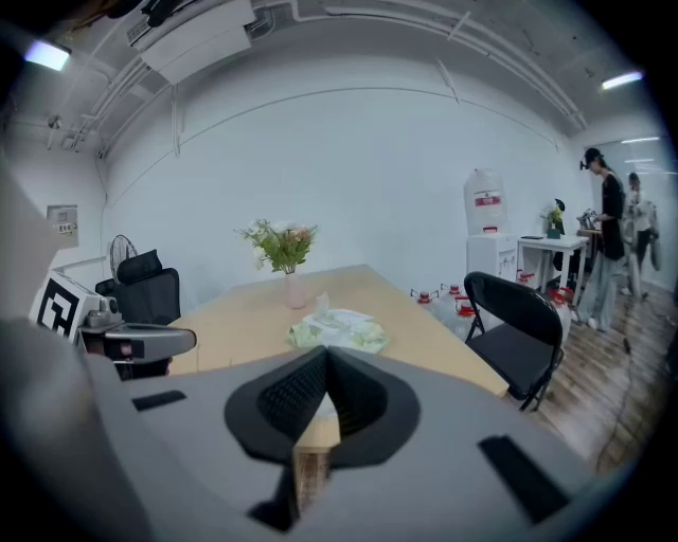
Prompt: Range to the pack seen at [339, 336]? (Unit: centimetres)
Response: Around 24.1 cm.

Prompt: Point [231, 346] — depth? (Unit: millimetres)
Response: Around 347 mm.

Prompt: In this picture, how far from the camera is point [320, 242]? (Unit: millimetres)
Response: Around 1051 mm.

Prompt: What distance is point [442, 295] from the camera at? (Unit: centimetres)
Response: Around 95.5 cm.

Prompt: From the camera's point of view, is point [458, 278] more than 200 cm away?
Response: Nope.

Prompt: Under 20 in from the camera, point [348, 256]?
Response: Nope.

